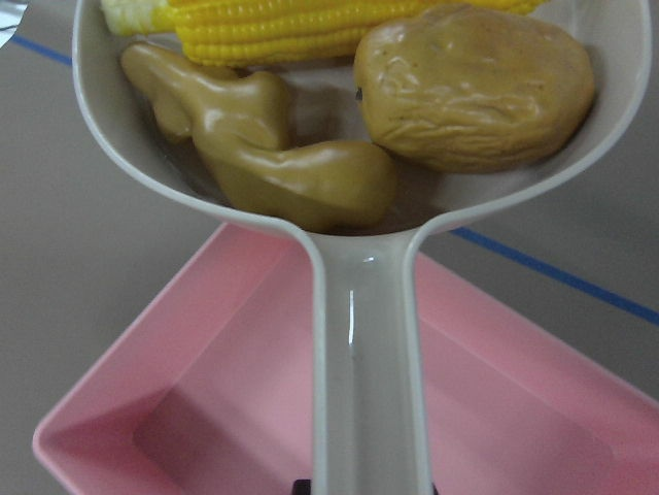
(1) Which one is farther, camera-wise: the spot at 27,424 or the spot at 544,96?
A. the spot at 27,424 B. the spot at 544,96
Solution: A. the spot at 27,424
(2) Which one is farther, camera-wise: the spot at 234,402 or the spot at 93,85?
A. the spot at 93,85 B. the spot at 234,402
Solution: B. the spot at 234,402
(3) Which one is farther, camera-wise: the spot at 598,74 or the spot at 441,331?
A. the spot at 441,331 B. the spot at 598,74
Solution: A. the spot at 441,331
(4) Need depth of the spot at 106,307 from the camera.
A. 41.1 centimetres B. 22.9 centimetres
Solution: A. 41.1 centimetres
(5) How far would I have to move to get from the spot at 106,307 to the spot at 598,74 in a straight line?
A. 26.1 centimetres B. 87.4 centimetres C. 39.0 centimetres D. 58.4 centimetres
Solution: C. 39.0 centimetres
